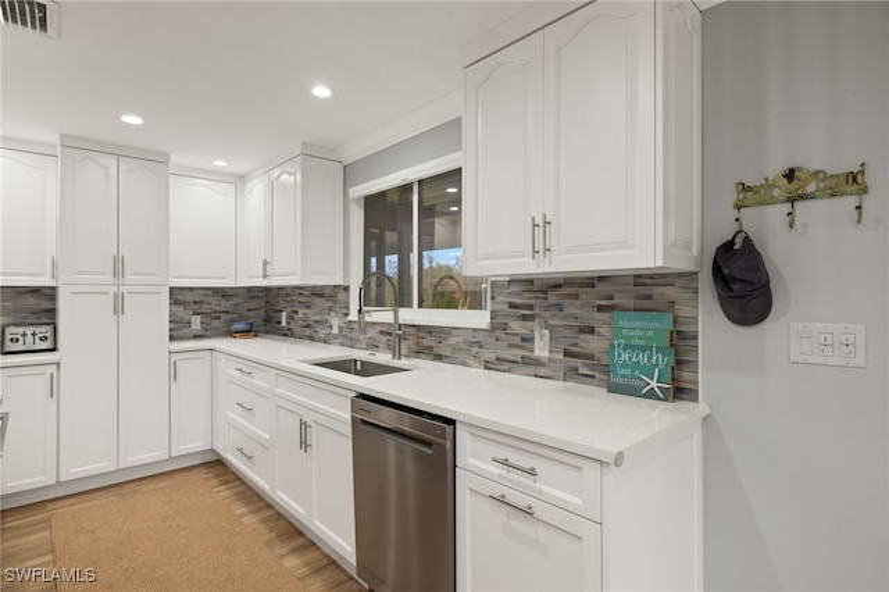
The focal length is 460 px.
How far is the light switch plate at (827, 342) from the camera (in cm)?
139.5
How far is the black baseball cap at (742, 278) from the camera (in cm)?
149.7
